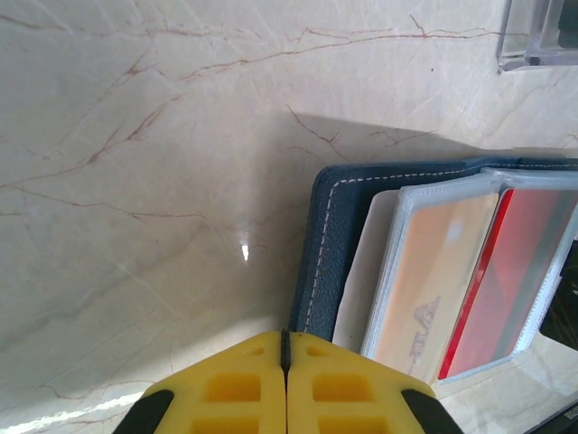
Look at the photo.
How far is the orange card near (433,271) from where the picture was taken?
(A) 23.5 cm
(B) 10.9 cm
B
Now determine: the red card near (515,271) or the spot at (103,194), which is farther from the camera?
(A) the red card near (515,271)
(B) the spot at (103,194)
A
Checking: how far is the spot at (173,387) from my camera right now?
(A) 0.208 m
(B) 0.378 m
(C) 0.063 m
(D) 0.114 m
C
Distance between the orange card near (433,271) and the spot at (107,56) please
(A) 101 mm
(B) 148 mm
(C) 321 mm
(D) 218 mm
A
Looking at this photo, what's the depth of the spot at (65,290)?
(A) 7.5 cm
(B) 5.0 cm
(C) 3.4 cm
A
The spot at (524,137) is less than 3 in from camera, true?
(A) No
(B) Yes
A
